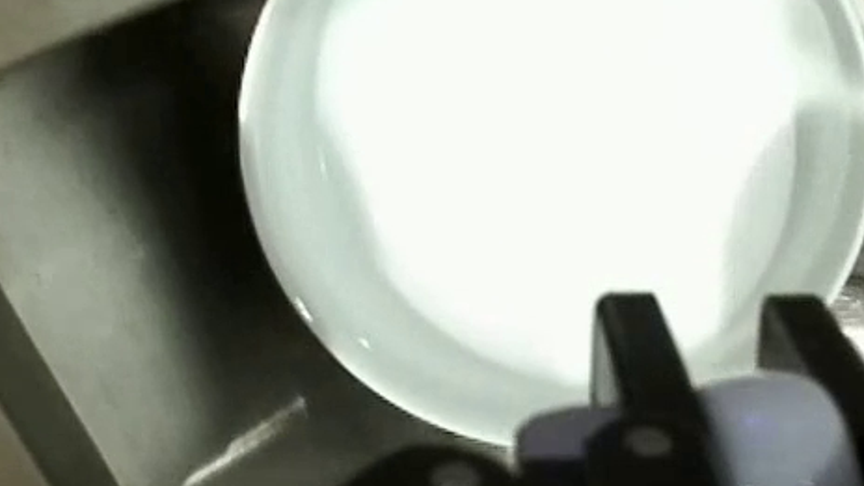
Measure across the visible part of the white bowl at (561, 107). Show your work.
Real size ≈ 15.9 cm
Edge pixels: (271, 262), (852, 25)
Size in the image = √((852 - 271)² + (262 - 25)²) = 627 px
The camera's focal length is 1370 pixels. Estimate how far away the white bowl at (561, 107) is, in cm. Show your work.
Depth = focal length · real size / size in the image = 1370 · 15.9 / 627 = 34.7 cm
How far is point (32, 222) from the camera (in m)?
0.29
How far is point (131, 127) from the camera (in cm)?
35.8
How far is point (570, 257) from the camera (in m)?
0.40
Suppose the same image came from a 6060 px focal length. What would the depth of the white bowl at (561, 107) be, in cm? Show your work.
Depth = focal length · real size / size in the image = 6060 · 15.9 / 627 = 153.7 cm
